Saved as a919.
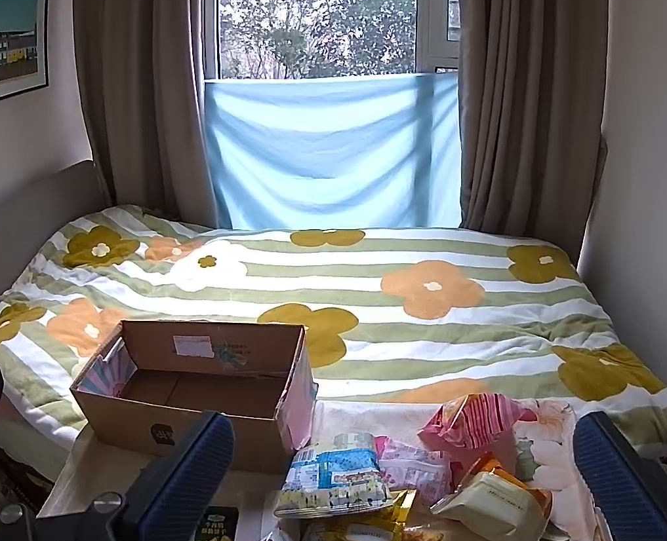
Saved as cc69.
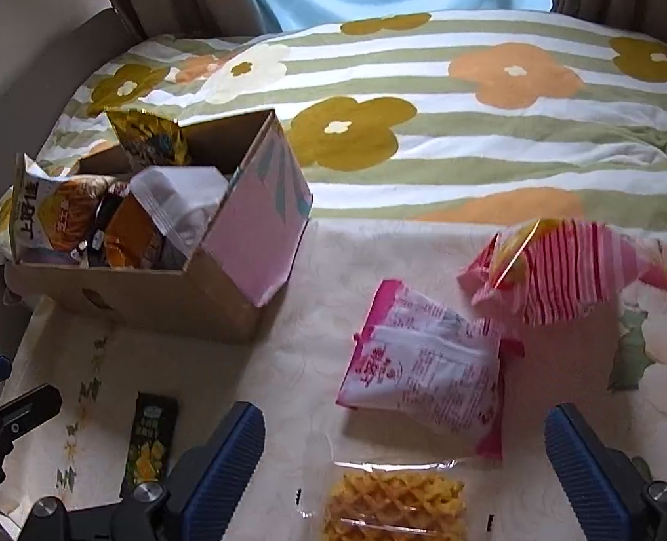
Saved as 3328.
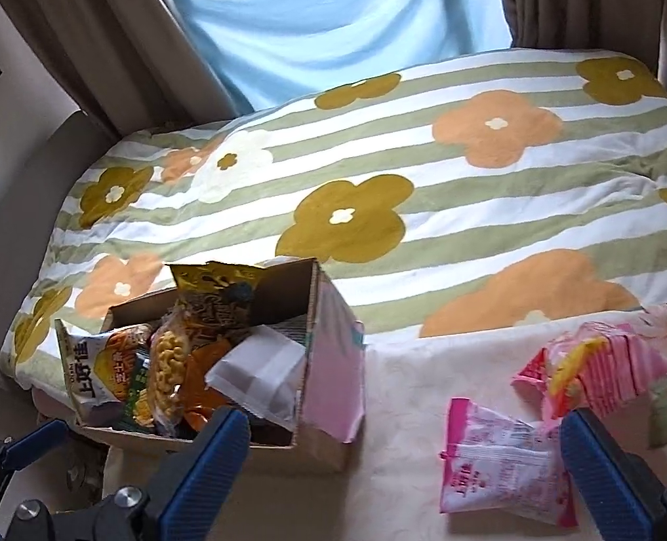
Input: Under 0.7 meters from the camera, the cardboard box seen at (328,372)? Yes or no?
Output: Yes
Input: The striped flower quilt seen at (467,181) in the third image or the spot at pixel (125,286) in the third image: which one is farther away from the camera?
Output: spot at pixel (125,286) in the third image
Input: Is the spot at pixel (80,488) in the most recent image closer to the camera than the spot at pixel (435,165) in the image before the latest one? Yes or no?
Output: No
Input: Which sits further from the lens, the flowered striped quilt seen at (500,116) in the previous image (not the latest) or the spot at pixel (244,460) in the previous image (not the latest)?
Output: flowered striped quilt seen at (500,116) in the previous image (not the latest)
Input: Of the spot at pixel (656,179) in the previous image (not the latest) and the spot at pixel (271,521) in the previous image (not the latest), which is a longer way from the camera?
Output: spot at pixel (656,179) in the previous image (not the latest)
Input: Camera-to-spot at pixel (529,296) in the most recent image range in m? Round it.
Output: 0.5
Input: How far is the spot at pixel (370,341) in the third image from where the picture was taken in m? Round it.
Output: 0.6
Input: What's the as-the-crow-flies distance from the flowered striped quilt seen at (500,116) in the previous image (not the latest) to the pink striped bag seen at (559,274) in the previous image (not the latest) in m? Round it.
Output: 0.6
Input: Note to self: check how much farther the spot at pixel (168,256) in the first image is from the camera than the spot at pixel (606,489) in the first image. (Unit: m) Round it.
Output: 1.3
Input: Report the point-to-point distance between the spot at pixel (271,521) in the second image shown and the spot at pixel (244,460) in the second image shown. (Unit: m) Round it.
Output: 0.2
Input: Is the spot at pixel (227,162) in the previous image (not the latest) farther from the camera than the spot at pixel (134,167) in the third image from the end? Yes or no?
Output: No
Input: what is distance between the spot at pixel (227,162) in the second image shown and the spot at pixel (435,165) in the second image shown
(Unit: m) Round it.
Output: 0.4
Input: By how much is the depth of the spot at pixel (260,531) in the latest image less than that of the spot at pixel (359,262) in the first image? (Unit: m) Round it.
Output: 0.9
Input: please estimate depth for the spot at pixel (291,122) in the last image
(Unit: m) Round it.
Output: 1.1
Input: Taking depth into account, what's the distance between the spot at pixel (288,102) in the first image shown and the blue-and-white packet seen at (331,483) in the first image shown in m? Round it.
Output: 1.5
